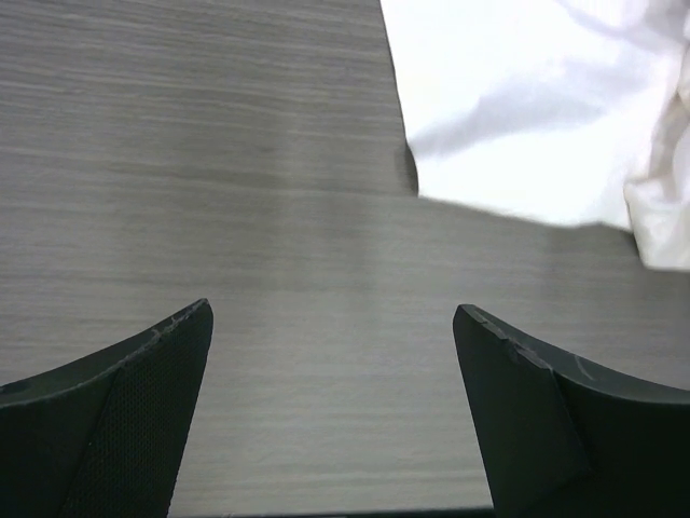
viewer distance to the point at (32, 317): 0.25m
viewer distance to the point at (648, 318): 0.32m
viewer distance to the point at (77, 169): 0.24m
